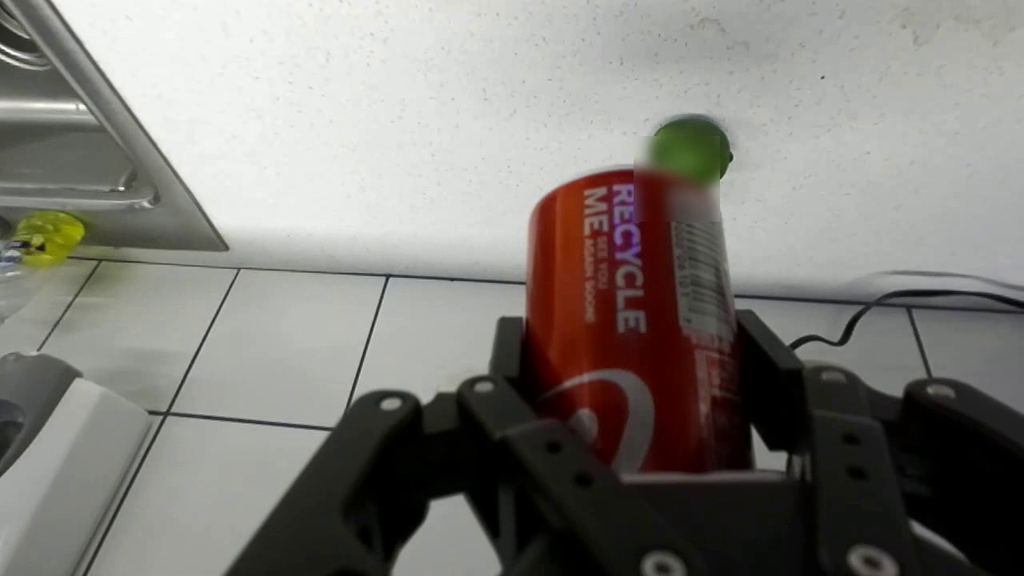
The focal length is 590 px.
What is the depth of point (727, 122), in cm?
49.2
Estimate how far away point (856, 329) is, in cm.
65.0
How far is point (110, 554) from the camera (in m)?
0.56
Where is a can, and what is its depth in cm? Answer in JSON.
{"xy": [630, 313], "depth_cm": 13.5}
